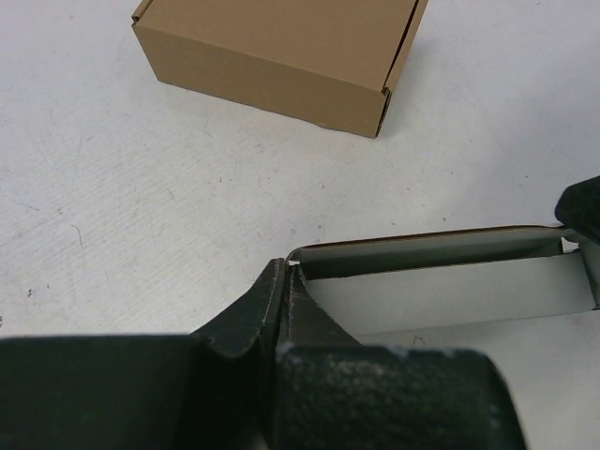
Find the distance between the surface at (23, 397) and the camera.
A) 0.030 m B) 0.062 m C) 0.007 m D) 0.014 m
A
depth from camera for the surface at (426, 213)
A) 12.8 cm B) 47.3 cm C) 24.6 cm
C
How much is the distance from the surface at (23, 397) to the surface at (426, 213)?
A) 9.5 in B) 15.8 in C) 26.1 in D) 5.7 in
A
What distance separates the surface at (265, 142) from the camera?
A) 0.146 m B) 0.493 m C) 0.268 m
C
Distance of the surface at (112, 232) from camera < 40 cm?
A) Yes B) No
A
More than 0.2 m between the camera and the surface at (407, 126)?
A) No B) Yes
B
